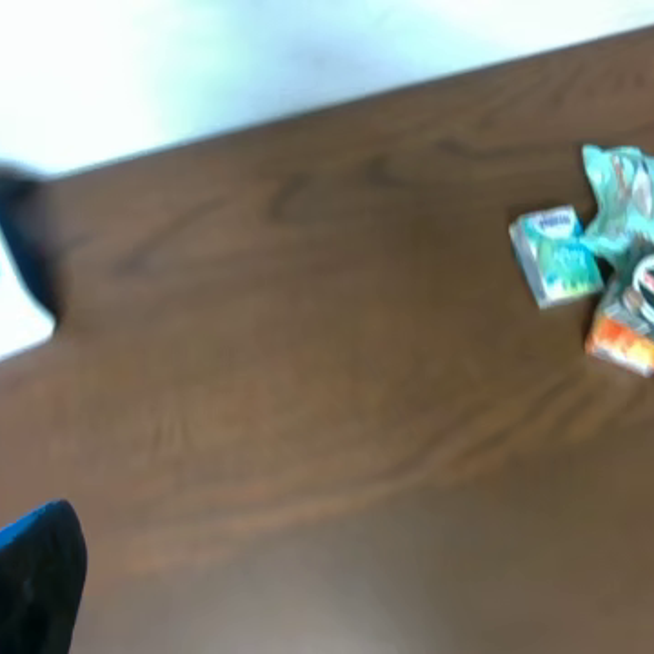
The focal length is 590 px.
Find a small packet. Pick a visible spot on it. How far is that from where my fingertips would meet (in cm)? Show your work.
Where the fingertips would meet: pixel (358, 540), depth ≈ 9.5 cm
Small packet: pixel (556, 262), depth ≈ 47.3 cm
Ahead = object depth - fingertip depth = 47.3 - 9.5 = 37.8 cm
Right of the fingertips ≈ 15.9 cm
Down from the fingertips ≈ -8.5 cm
Distance = sqrt(ahead^2 + right^2 + down^2) = sqrt(37.8^2 + 15.9^2 + (-8.5)^2) = 41.9 cm
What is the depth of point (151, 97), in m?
0.473
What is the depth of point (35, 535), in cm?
8.2
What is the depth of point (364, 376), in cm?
47.7
